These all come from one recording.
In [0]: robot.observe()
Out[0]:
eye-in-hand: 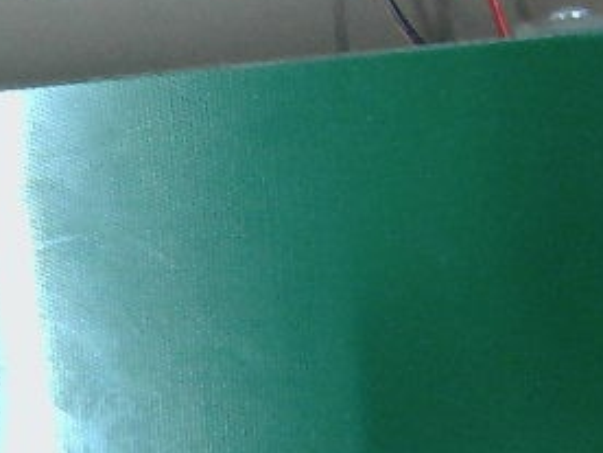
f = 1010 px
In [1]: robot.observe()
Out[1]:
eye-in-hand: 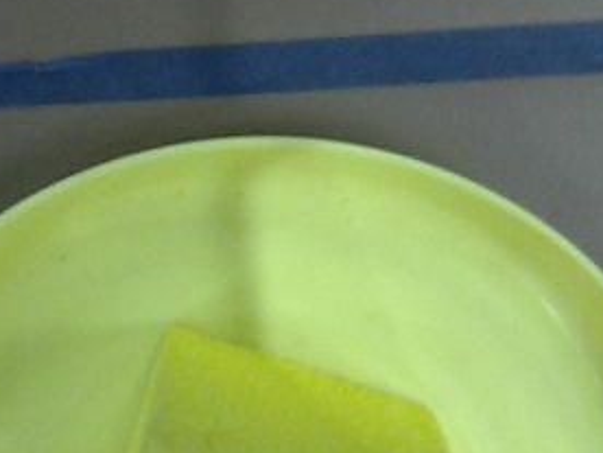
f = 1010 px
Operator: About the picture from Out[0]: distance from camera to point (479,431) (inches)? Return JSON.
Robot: {"value_in": 7.1}
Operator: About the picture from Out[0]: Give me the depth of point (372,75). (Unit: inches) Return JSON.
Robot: {"value_in": 7.2}
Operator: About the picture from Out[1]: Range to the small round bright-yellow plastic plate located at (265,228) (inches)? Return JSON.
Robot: {"value_in": 8.1}
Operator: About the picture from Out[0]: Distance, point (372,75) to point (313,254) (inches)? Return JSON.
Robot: {"value_in": 1.3}
